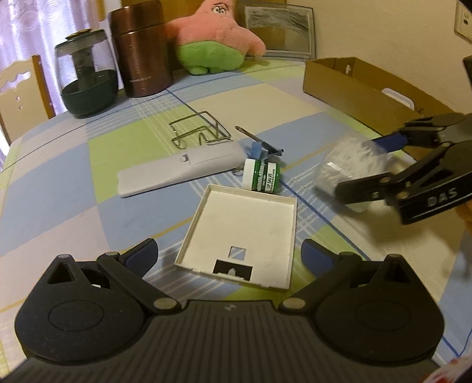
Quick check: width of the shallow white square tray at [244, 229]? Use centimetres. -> ~8.8cm.
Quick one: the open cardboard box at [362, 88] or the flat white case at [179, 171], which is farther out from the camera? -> The open cardboard box.
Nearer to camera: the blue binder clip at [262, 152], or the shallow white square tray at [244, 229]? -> The shallow white square tray.
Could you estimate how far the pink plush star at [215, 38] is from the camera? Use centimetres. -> ~36.8cm.
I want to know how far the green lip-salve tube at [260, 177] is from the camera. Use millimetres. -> ~195mm.
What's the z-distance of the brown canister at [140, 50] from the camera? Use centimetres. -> ~32.4cm.
